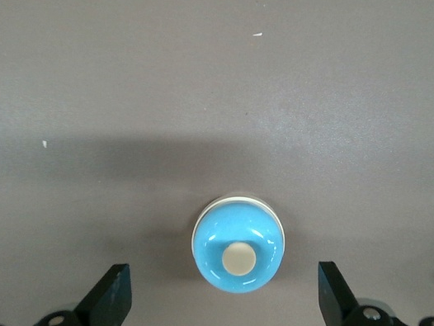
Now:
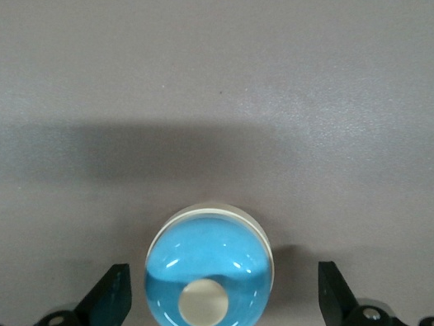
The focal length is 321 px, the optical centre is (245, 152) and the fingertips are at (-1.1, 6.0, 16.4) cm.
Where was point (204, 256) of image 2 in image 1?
[237, 229]
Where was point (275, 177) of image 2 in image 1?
[285, 175]
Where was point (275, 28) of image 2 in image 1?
[287, 67]
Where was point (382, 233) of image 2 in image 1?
[363, 217]
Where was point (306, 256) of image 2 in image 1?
[308, 233]
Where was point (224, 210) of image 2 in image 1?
[249, 198]
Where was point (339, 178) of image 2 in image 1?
[332, 176]
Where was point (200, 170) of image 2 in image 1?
[230, 169]
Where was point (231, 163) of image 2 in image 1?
[253, 164]
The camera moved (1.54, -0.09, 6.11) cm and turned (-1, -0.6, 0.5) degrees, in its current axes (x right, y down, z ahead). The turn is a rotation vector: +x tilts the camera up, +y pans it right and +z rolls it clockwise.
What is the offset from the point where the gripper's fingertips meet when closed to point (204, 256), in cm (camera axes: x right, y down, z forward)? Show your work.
Match in image 1: (237, 229)
Lens distortion: small
Without the rotation = (237, 229) rotated by (1, 0.6, -0.5) degrees = (241, 223)
Shift in x = 241 - 204 = 37 px
Pixels from centre = 241 - 245 = -4 px
Depth = (focal length * move right - pixels from centre * move ahead) / shift = (321 * 1.54 - (-4) * 6.11) / 37 = (494.34 - (-24.44)) / 37 = 518.78 / 37 = 14.0 cm
Right of the camera = (x - centre x) * depth / focal length = (204 - 245) * 14.0 / 321 = -1.8 cm
Down from the camera = (y - centre y) * depth / focal length = (256 - 152) * 14.0 / 321 = 4.5 cm
Offset = (right, down, depth) - fingertips = (-1.8, 4.5, 14.0) - (-1.1, 6.0, 16.4) = (-0.7, -1.5, -2.4) cm
If I closed now, would that point be between the fingertips? maybe
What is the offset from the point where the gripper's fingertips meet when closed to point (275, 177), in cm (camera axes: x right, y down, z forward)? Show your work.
Match in image 1: (285, 175)
Lens distortion: small
Without the rotation = (285, 175) rotated by (1, 0.6, -0.5) degrees = (289, 169)
Shift in x = 289 - 275 = 14 px
Pixels from centre = 289 - 245 = 44 px
Depth = (focal length * move right - pixels from centre * move ahead) / shift = (321 * 1.54 - 44 * 6.11) / 14 = (494.34 - 268.84) / 14 = 225.5 / 14 = 16.1 cm
Right of the camera = (x - centre x) * depth / focal length = (275 - 245) * 16.1 / 321 = 1.5 cm
Down from the camera = (y - centre y) * depth / focal length = (177 - 152) * 16.1 / 321 = 1.3 cm
Offset = (right, down, depth) - fingertips = (1.5, 1.3, 16.1) - (-1.1, 6.0, 16.4) = (2.6, -4.7, -0.3) cm
If I closed now, would that point be between the fingertips? no
